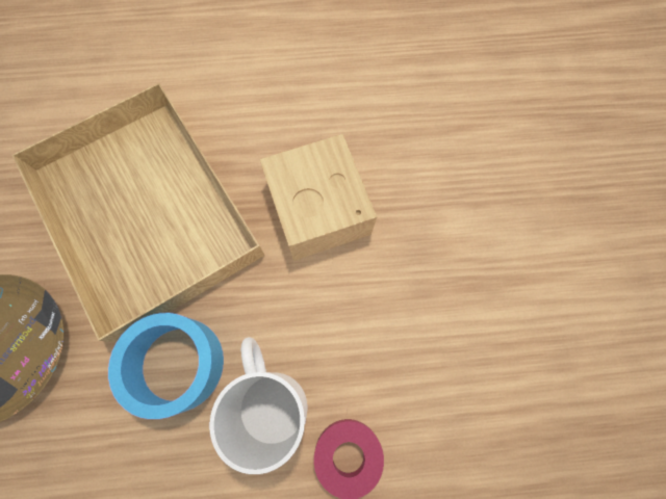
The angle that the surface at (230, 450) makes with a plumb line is 1°.
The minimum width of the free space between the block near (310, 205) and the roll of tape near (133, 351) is 0.121 m.
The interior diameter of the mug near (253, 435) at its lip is 0.072 m.
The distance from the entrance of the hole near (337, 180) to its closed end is 0.003 m.
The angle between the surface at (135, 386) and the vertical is 0°.
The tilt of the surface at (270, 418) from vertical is 90°.
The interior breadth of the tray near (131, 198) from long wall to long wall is 0.185 m.
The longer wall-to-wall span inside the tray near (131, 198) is 0.248 m.
